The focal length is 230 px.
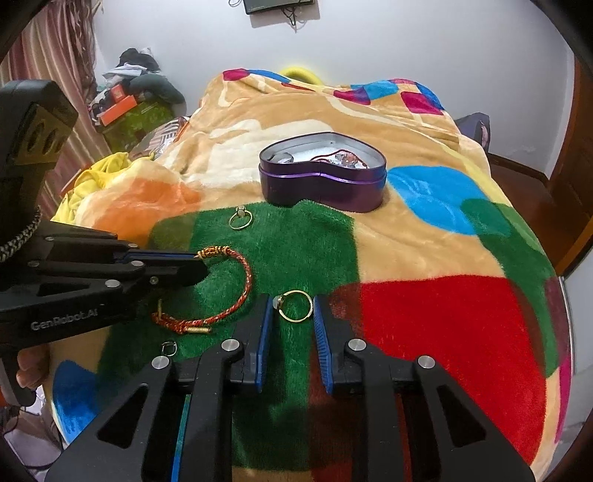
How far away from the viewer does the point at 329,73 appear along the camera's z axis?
3.455 feet

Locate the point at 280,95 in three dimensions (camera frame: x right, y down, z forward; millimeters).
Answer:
(-14, -250, 325)

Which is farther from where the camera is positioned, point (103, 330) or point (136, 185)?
point (136, 185)

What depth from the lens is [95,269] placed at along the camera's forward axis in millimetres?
78

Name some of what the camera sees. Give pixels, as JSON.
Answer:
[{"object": "gold ring", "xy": [293, 304]}, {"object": "small silver ring", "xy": [169, 347]}]

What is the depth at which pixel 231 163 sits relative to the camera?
24.6cm

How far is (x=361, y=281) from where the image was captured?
0.118 metres

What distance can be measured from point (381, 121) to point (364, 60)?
3.678 ft

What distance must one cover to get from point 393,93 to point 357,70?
75.3cm

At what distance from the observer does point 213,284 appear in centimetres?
13.1

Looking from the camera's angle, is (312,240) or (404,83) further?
(404,83)

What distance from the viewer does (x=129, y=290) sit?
0.283 feet

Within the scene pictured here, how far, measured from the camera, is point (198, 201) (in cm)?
19.8

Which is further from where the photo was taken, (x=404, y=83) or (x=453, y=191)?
(x=404, y=83)

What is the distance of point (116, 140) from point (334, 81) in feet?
5.187

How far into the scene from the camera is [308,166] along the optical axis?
153mm

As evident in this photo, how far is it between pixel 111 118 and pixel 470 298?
5.936 ft

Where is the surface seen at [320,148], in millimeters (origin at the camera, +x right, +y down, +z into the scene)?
(30, -91, 201)
